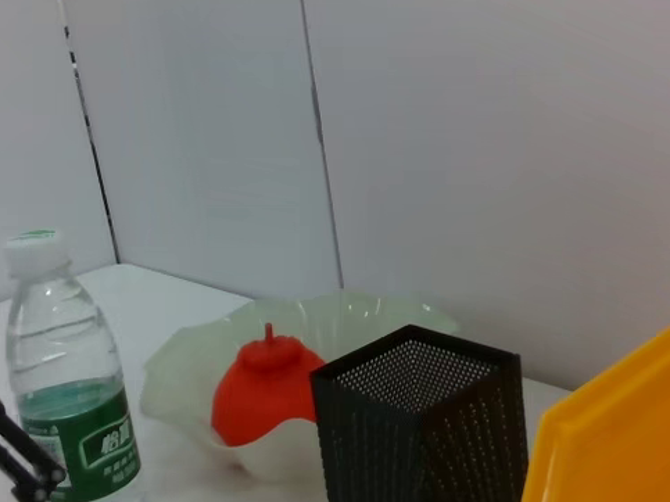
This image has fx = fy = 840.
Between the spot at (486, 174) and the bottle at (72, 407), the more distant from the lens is the spot at (486, 174).
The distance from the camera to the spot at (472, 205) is 0.600 meters.
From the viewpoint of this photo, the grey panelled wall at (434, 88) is 0.589 meters away.
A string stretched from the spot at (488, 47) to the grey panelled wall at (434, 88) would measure 0.055 meters.
